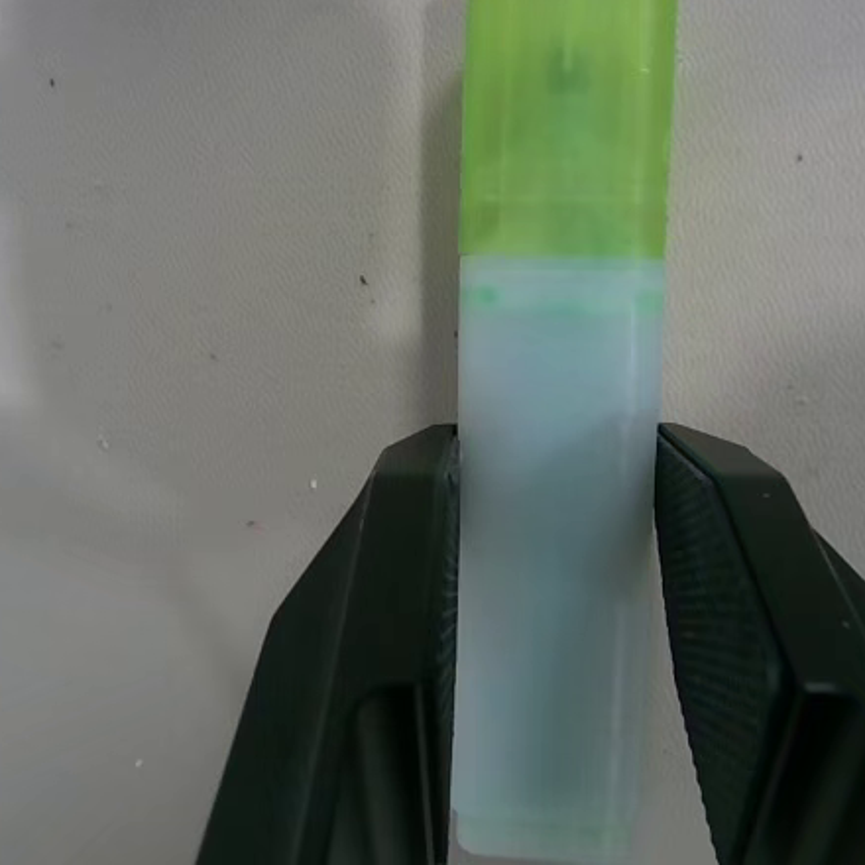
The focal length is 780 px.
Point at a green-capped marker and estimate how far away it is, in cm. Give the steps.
Position in the image: (561, 413)
Edges: (458, 407), (657, 415)
Apparent size = √((657 - 458)² + (415 - 407)²) = 199 px
Actual size ≈ 2.5 cm
Distance = focal length · actual size / apparent size = 780 · 2.5 / 199 = 9.8 cm
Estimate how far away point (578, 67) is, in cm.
9.1
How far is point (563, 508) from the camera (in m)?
0.095
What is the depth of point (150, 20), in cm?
10.8
